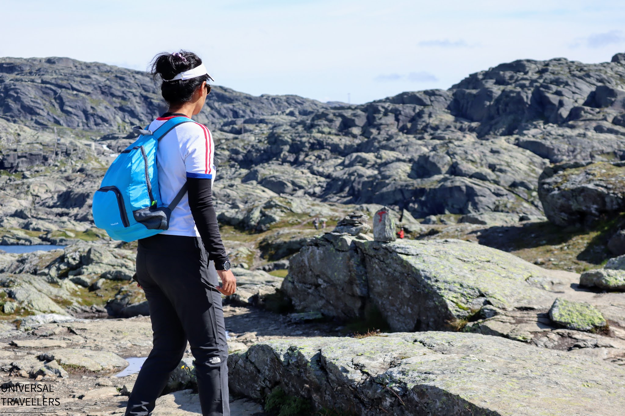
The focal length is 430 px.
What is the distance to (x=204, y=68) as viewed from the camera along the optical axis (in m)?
5.61

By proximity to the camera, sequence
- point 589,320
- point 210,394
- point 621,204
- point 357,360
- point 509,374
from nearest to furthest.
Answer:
point 210,394 < point 509,374 < point 357,360 < point 589,320 < point 621,204

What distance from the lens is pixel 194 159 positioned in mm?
4965

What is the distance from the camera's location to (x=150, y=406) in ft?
17.9

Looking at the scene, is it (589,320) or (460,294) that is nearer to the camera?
(589,320)

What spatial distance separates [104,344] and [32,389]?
8904mm

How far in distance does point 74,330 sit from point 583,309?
22391 mm

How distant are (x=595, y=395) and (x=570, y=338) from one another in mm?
6671

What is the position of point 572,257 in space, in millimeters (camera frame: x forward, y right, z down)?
(32125, 19421, 3718)

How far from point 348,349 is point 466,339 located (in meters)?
2.59

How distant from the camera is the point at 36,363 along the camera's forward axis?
14.1 meters

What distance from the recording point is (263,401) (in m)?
9.29

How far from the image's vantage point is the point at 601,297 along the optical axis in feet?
52.4

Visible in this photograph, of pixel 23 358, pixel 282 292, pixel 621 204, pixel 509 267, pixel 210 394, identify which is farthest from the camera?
pixel 621 204

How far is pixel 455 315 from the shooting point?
50.1 ft

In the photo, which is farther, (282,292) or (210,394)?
(282,292)

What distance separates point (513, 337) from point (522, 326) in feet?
2.80

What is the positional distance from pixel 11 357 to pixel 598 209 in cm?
4031

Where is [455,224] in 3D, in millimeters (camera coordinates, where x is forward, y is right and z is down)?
(59750, 19831, 2291)

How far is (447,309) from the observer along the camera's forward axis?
15.5 meters

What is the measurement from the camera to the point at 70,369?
1441 cm

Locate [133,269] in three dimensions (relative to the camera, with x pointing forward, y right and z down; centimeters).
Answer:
(4744, -1975, 680)

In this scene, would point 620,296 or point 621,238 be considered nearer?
point 620,296
